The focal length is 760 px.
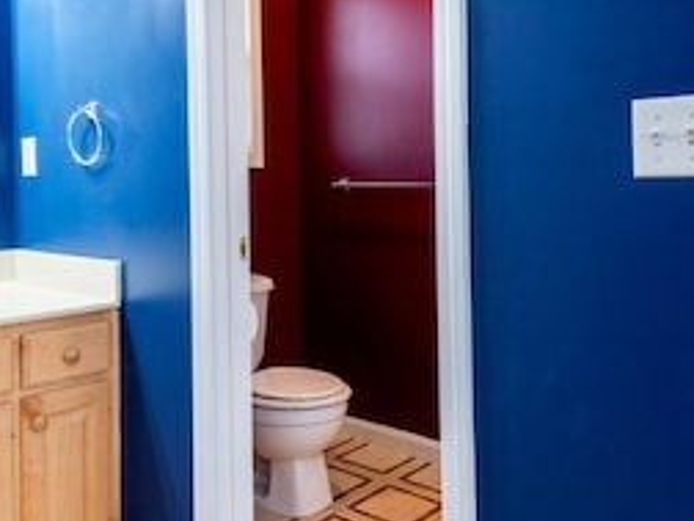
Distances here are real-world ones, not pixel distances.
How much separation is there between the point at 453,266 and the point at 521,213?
151 mm

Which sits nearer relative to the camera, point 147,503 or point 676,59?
point 676,59

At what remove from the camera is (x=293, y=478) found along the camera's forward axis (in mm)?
2565

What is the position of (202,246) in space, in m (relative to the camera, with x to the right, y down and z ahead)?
(-0.34, -0.04, 1.76)

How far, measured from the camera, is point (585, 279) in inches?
48.3

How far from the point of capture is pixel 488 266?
1.34 m

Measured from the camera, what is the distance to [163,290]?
6.20 ft

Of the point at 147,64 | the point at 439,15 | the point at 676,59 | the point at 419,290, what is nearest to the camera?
the point at 676,59

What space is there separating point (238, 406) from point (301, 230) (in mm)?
1642

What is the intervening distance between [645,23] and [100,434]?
1.61 m

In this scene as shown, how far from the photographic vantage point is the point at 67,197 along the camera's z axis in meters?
2.12

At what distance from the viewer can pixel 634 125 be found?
1.16 meters

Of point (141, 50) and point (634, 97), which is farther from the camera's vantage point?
point (141, 50)

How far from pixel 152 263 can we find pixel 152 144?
0.30m

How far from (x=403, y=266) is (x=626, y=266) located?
1883mm

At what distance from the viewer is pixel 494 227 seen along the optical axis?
1.32m

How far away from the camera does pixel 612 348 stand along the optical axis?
121 centimetres

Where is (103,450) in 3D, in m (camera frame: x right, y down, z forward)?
(-0.64, 0.49, 2.00)

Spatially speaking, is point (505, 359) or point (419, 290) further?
point (419, 290)

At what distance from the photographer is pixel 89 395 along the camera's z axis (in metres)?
1.96

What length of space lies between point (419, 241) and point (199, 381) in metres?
1.41

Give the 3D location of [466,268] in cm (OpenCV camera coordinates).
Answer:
(21, 1, 135)

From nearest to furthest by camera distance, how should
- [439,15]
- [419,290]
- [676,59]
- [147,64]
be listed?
[676,59]
[439,15]
[147,64]
[419,290]
